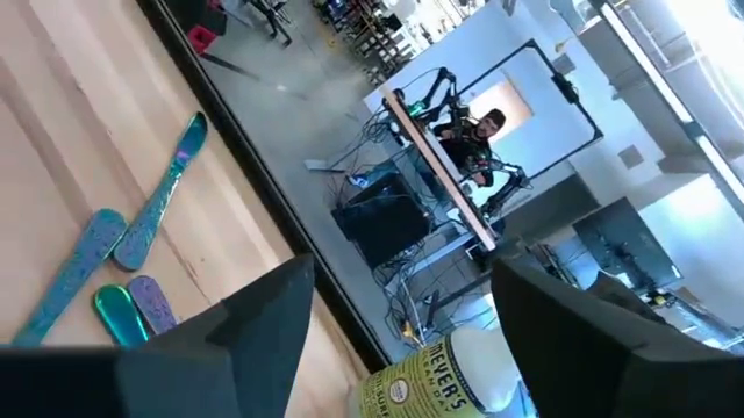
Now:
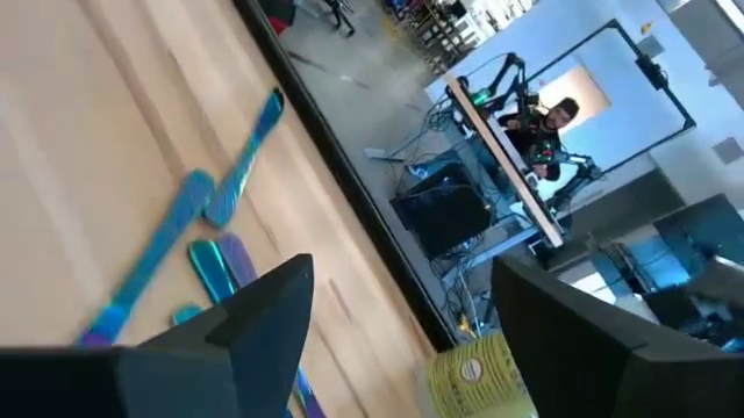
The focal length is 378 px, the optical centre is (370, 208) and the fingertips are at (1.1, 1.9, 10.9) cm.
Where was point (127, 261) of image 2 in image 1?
[19, 318]
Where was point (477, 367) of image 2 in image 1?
[404, 388]
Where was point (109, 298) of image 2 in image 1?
out of view
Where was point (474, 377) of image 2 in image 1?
[402, 399]
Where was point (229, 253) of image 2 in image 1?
[142, 298]
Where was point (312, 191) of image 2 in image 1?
[236, 215]
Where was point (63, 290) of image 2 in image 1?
out of view
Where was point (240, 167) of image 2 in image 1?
[156, 202]
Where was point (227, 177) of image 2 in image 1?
[140, 214]
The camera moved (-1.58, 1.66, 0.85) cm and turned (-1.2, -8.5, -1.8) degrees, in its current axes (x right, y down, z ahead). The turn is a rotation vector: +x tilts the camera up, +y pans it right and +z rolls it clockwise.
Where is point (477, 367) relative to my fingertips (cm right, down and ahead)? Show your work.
Same point in image 1: (404, 388)
Lens distortion: small
With the camera's turn undone = (404, 388) rotated by (1.2, 8.5, 1.8) degrees = (455, 384)
Shift in x = 455 - 477 = -22 px
Pixels from centre = 455 - 370 = 85 px
Depth = (focal length · move right - pixels from centre · move ahead) / shift = (378 · (-1.58) - 85 · 0.85) / (-22) = (-597.24 - 72.25) / (-22) = -669.49 / (-22) = 30.4 cm
Right of the camera = (x - centre x) · depth / focal length = (477 - 370) · 30.4 / 378 = 8.6 cm
Down from the camera = (y - centre y) · depth / focal length = (367 - 208) · 30.4 / 378 = 12.8 cm
Offset = (right, down, depth) - fingertips = (8.6, 12.8, 30.4) - (1.1, 1.9, 10.9) = (7.5, 10.9, 19.5) cm
If I closed now, would that point be between the fingertips? no
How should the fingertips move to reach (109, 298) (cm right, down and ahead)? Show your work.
Same point in image 1: out of view, so can't triangulate
Estimated depth ≈ 17.1 cm
Right of the camera ≈ -11.9 cm
Down from the camera ≈ 4.2 cm
Offset = (right, down, depth) - fingertips = (-11.9, 4.2, 17.1) - (1.1, 1.9, 10.9) = (-13.0, 2.3, 6.2) cm
If I closed now, would that point be between the fingertips? no
